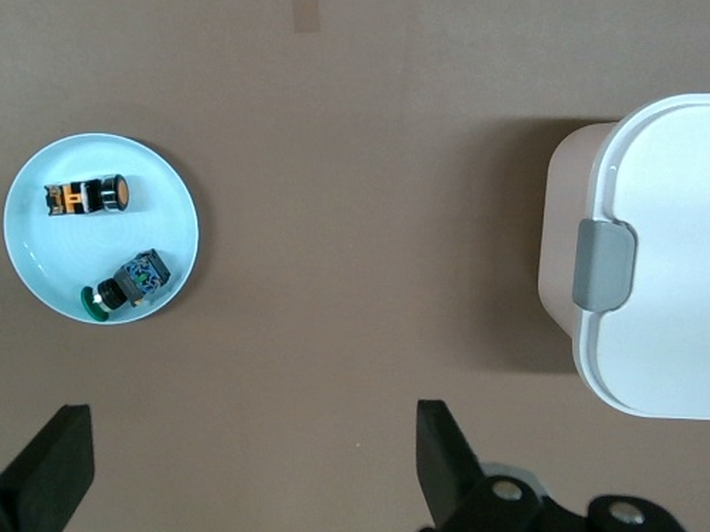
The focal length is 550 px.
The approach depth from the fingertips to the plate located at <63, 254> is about 15 in.
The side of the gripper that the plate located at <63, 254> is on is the left.
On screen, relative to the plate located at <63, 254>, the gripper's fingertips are lower.
